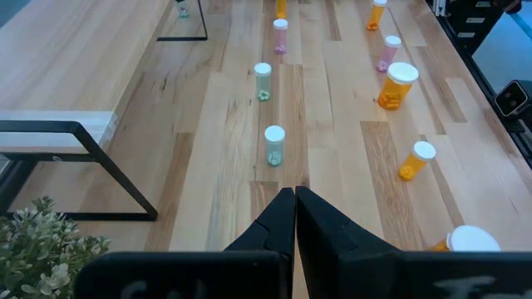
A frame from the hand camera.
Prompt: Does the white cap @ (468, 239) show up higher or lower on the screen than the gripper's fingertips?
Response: Lower.

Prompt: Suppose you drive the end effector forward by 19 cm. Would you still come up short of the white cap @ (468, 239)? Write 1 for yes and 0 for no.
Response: 0

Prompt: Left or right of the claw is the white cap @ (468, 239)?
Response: Right.

